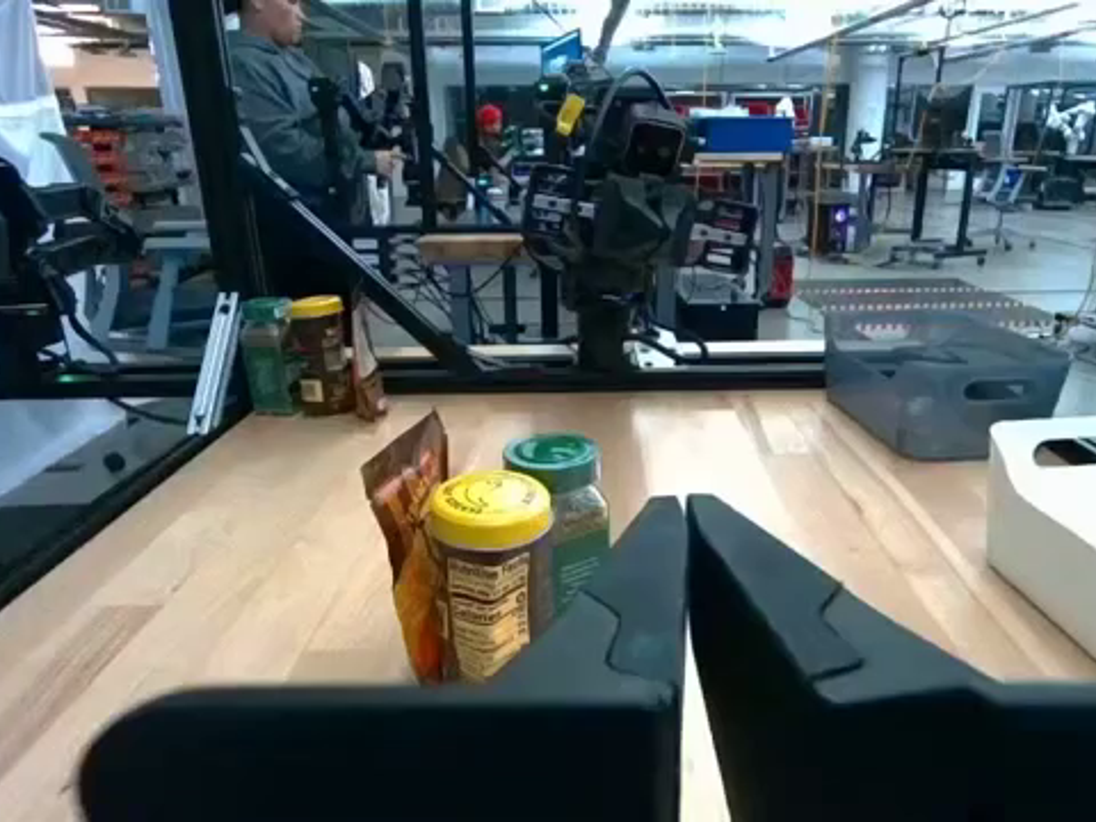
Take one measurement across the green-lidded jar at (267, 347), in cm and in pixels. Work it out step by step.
True span: about 11.2 cm
Endpoints: (262, 297), (275, 415)
Span in pixels = sqrt((275 - 262)^2 + (415 - 297)^2) = 119 px
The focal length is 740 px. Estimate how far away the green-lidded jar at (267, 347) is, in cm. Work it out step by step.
Distance from the camera = focal length * true span / span in pixels = 740 * 11.2 / 119 = 69.6 cm
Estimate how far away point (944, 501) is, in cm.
51.7
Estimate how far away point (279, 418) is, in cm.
69.9
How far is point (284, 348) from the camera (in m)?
0.686
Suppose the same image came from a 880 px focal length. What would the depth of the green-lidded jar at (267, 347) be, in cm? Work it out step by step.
Distance from the camera = focal length * true span / span in pixels = 880 * 11.2 / 119 = 82.8 cm
